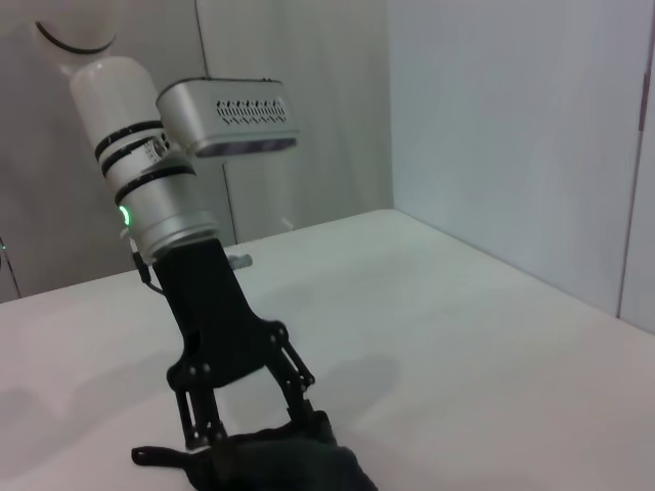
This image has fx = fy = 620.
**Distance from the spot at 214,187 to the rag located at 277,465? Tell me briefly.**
The Euclidean distance from the rag located at 277,465 to the spot at 214,187 measures 172.8cm.

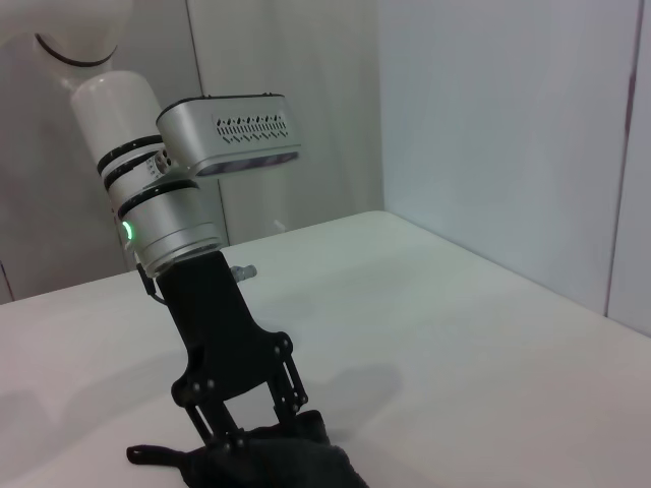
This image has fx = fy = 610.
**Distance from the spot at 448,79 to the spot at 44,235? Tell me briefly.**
The Euclidean distance from the spot at 44,235 to the spot at 448,79 measures 148.0cm.

